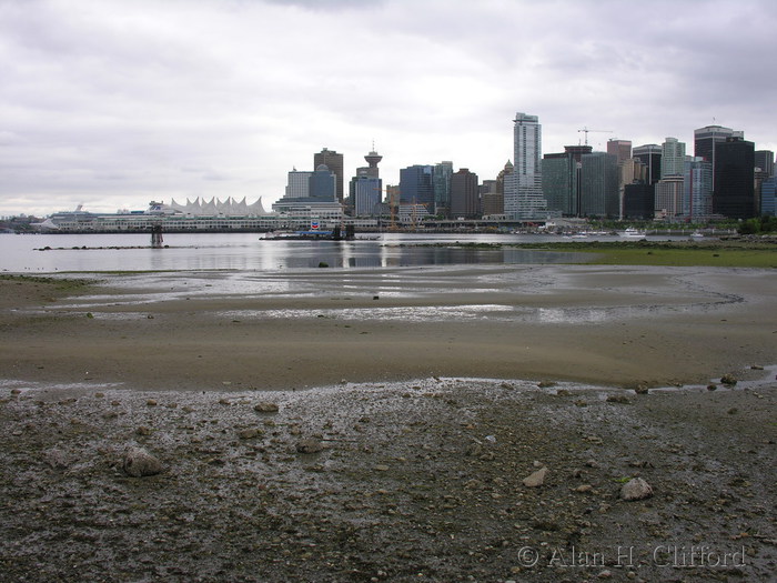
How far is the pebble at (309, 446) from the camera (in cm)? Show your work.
Endpoints: (295, 449), (322, 443)
Actual size ~ 21.3 cm
Size in the image = sqrt((322 - 295)**2 + (449 - 443)**2) = 28 px
Focal length ~ 780 px
Distance = focal length * actual size / size in the image = 780 * 21.3 / 28 = 593.4 cm
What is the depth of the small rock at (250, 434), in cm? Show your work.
Endpoints: (237, 435), (262, 432)
Actual size ~ 21.1 cm
Size in the image = sqrt((262 - 237)**2 + (435 - 432)**2) = 25 px
Distance = focal length * actual size / size in the image = 780 * 21.1 / 25 = 658.3 cm
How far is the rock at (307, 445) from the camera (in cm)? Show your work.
Endpoints: (295, 449), (322, 444)
Actual size ~ 21.5 cm
Size in the image = sqrt((322 - 295)**2 + (449 - 444)**2) = 27 px
Distance = focal length * actual size / size in the image = 780 * 21.5 / 27 = 621.1 cm
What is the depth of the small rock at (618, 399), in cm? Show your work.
Endpoints: (606, 399), (629, 401)
Actual size ~ 24.1 cm
Size in the image = sqrt((629 - 606)**2 + (401 - 399)**2) = 23 px
Distance = focal length * actual size / size in the image = 780 * 24.1 / 23 = 817.3 cm
